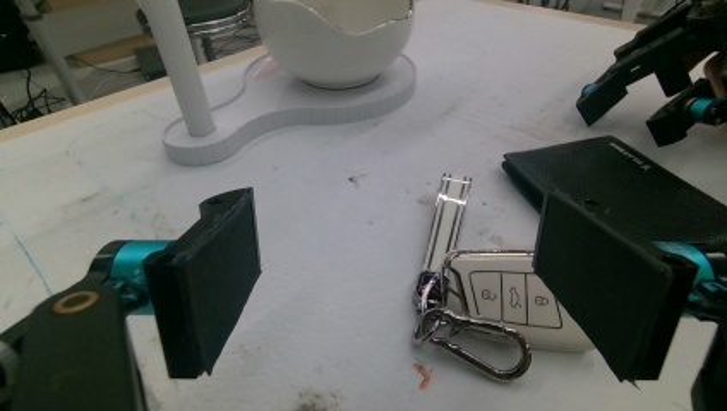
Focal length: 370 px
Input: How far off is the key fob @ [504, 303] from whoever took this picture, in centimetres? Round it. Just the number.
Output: 16
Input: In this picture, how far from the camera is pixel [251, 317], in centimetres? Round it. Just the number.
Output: 17
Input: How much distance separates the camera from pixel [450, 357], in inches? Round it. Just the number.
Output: 6
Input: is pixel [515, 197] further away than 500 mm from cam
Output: No.
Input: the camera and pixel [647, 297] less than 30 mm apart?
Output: No.
